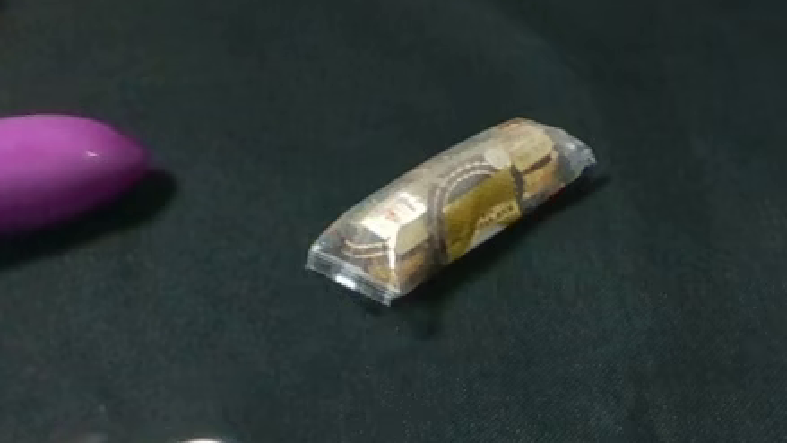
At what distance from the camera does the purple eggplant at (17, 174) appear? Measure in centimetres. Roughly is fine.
Approx. 46 centimetres
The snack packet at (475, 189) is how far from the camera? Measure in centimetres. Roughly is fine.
Approx. 47 centimetres
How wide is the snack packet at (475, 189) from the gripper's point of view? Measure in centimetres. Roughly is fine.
Approx. 4 centimetres
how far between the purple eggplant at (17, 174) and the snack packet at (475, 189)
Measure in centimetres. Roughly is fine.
Approx. 19 centimetres
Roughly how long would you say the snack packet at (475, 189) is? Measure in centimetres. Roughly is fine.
Approx. 12 centimetres
